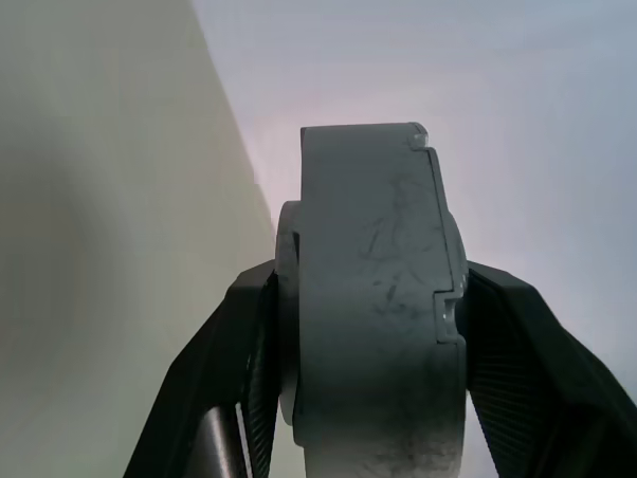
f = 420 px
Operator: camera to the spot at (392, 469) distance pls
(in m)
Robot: 0.079 m
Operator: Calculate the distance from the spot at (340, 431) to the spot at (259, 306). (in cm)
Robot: 2.7 cm
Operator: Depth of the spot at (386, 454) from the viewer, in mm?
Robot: 77 mm
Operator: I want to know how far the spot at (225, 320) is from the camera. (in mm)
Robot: 72 mm
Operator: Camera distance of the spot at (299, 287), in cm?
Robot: 7.4 cm
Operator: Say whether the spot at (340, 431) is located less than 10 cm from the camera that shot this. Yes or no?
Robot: yes
